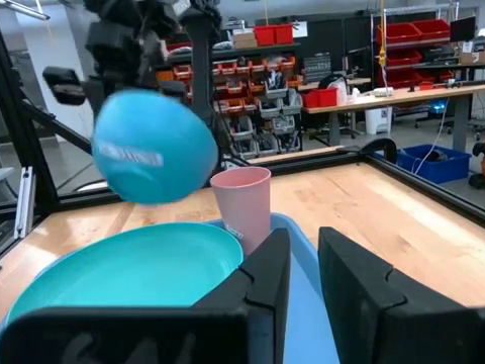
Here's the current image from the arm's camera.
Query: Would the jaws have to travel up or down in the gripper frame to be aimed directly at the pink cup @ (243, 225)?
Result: down
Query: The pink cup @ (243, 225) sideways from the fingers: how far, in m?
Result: left 0.048 meters
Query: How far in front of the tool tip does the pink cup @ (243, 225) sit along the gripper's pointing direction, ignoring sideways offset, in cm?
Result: 29.5 centimeters
